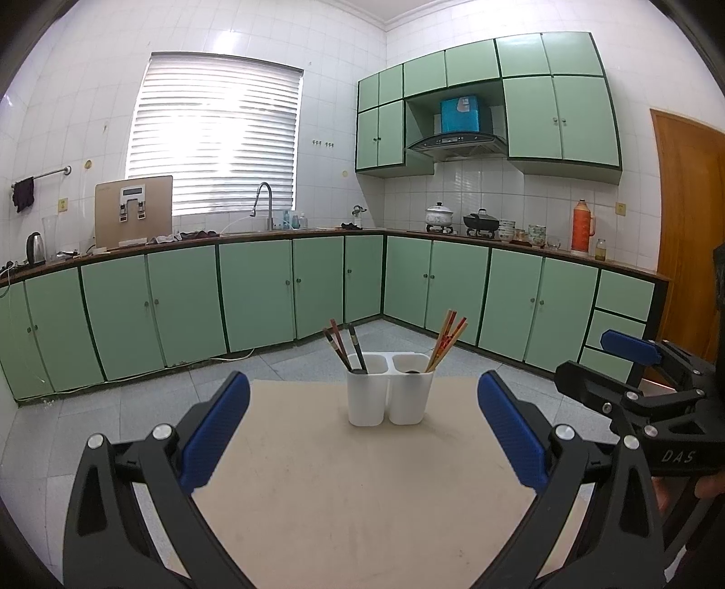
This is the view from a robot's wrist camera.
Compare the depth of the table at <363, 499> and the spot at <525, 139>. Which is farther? Farther: the spot at <525, 139>
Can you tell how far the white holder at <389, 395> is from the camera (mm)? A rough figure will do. Estimated at 471 mm.
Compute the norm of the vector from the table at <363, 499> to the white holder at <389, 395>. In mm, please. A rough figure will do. roughly 195 mm
